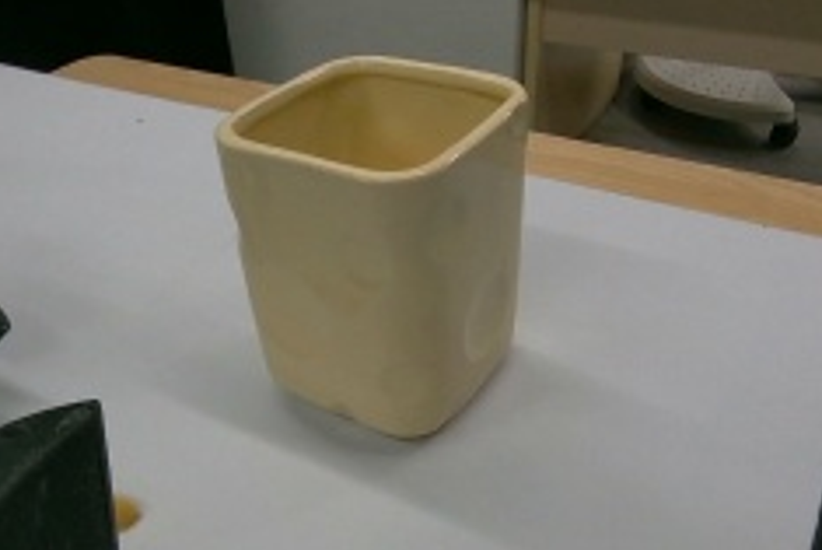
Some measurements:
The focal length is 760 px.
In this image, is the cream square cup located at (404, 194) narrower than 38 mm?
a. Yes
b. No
b. No

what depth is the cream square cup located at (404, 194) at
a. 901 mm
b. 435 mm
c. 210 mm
c. 210 mm

